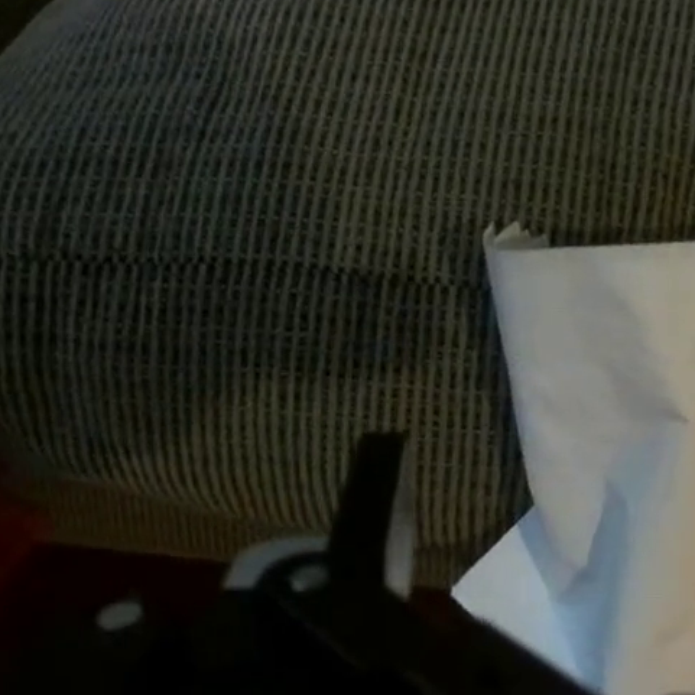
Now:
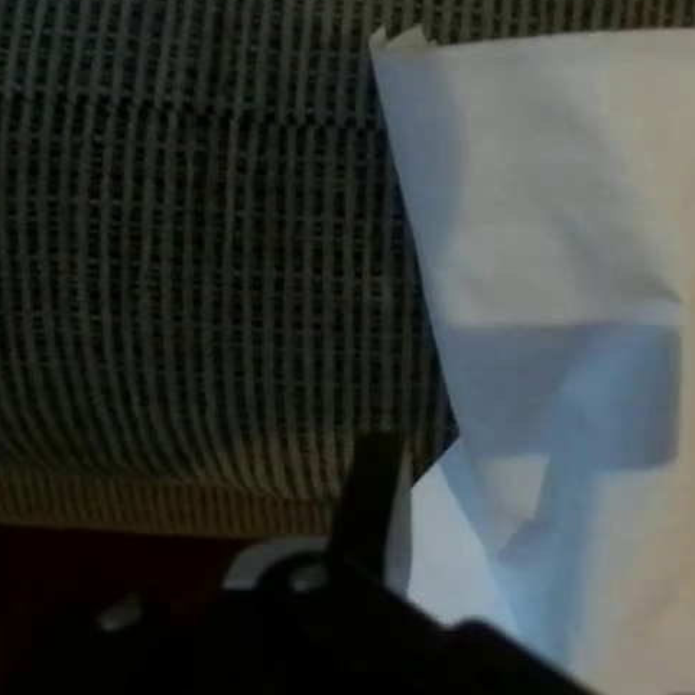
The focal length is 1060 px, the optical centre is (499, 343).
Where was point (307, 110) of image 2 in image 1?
[435, 274]
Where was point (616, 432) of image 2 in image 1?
[643, 511]
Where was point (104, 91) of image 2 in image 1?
[299, 259]
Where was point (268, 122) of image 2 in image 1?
[408, 281]
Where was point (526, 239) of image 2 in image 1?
[585, 376]
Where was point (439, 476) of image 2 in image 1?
[517, 535]
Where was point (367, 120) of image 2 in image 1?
[477, 282]
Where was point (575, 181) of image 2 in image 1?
[619, 340]
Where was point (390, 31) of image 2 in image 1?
[497, 225]
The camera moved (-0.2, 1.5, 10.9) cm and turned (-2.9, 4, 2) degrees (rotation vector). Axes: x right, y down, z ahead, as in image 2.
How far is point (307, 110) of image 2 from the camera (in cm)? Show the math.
Same point in image 1: (435, 274)
Lens distortion: small
Corrected for the turn = (435, 274) rotated by (2.9, -4, -2) degrees = (356, 223)
Disparity in y = 223 − 110 = 113 px
Pixels from centre = 223 − 343 = -120 px
Depth = (focal length × move down − pixels from centre × move ahead) / disparity = (1060 × 1.5 − (-120) × 10.9) / 113 = (1590 − (-1308)) / 113 = 2898 / 113 = 25.6 cm
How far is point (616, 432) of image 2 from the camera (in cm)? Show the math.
Same point in image 1: (643, 511)
Lens distortion: small
Corrected for the turn = (643, 511) rotated by (2.9, -4, -2) degrees = (572, 452)
Disparity in x = 572 − 616 = -44 px
Pixels from centre = 572 − 499 = 73 px
Depth = (focal length × move right − pixels from centre × move ahead) / disparity = (1060 × (-0.2) − 73 × 10.9) / (-44) = (-212 − 795.7) / (-44) = -1007.7 / (-44) = 22.9 cm
